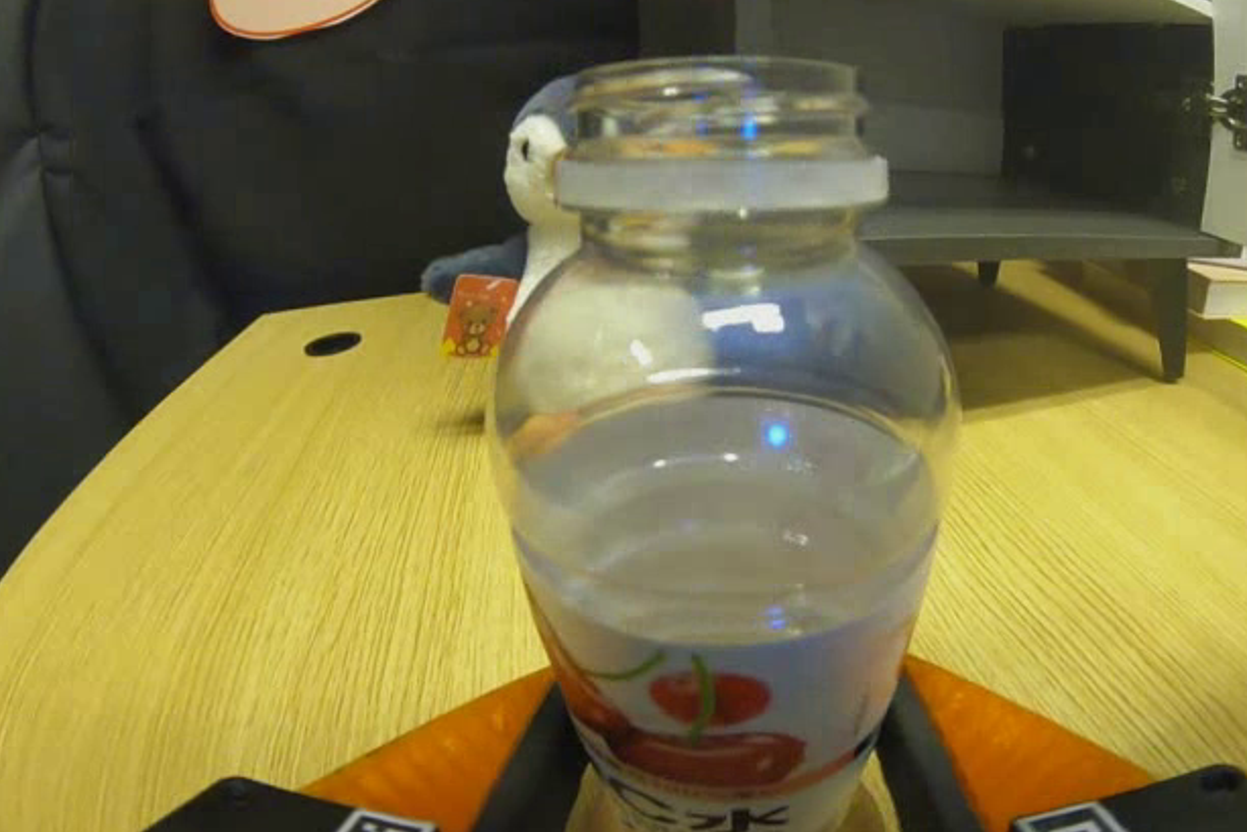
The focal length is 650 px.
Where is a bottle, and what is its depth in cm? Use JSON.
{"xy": [729, 395], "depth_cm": 7.7}
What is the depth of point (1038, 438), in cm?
36.1
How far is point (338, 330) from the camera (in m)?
0.55
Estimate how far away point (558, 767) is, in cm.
10.4
